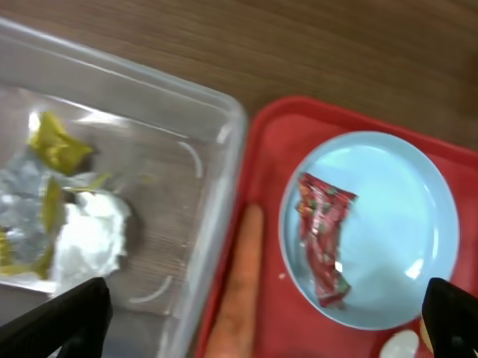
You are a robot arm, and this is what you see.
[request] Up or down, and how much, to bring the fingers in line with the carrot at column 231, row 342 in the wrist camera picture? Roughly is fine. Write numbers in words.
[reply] down: fifteen centimetres
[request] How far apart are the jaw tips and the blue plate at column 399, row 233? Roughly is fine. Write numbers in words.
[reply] twenty-seven centimetres
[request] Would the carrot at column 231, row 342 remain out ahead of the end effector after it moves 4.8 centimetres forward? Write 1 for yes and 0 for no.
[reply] 1
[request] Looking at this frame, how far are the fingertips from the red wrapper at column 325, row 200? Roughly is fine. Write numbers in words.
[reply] twenty centimetres
